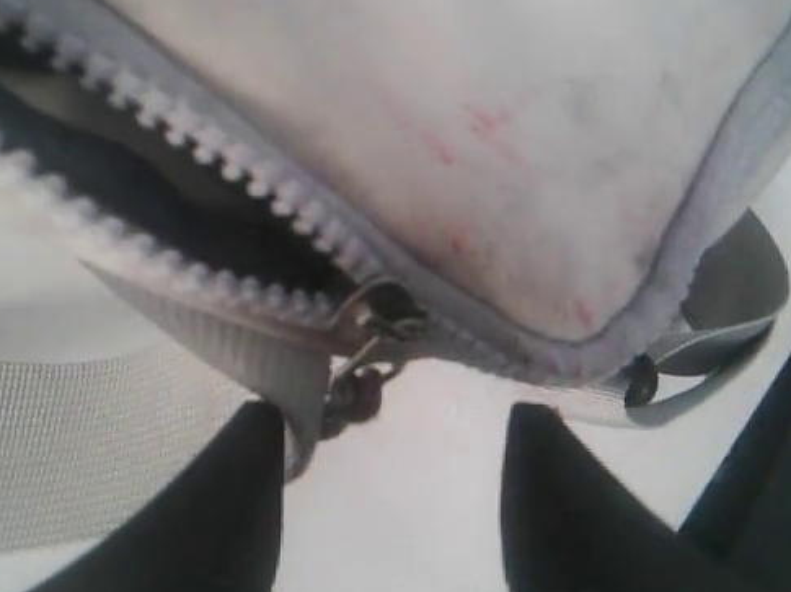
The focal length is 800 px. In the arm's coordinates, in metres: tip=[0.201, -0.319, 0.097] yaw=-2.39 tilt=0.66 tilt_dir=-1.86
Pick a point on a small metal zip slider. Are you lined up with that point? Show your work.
Small metal zip slider: at (387, 320)
Spot straight below the gripper: (213, 367)
Offset right in the picture: about -0.006 m, ignoring height (the point only appears right of the landing spot because of the viewpoint)
Offset up in the picture: about 0.020 m
Picture right, in the arm's axes = (cos(yaw), sin(yaw)) = (cos(-2.39), sin(-2.39)) = (-0.731, -0.683)
Picture up, in the arm's axes = (-sin(yaw), cos(yaw)) = (0.683, -0.731)
Move = offset right * picture right + offset up * picture up = -0.006 * (-0.731, -0.683) + 0.020 * (0.683, -0.731) = (0.018, -0.011) m
New position = tip + move = (0.201, -0.319) + (0.018, -0.011) = (0.219, -0.330) m
Distance to move = sqrt(0.018^2 + (-0.011)^2) = 0.021 m
Lined up (within 0.02 m)? 0.021 >= 0.02, so no
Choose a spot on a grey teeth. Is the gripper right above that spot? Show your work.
Grey teeth: at (170, 113)
Spot straight below the gripper: (213, 367)
Offset right in the picture: about -0.035 m
Offset up in the picture: about 0.048 m
Picture right, in the arm's axes = (cos(yaw), sin(yaw)) = (cos(-2.39), sin(-2.39)) = (-0.731, -0.683)
Picture up, in the arm's axes = (-sin(yaw), cos(yaw)) = (0.683, -0.731)
Move = offset right * picture right + offset up * picture up = -0.035 * (-0.731, -0.683) + 0.048 * (0.683, -0.731) = (0.058, -0.011) m
New position = tip + move = (0.201, -0.319) + (0.058, -0.011) = (0.259, -0.330) m
Distance to move = sqrt(0.058^2 + (-0.011)^2) = 0.059 m
Lined up (within 0.02 m)? 0.059 >= 0.02, so no
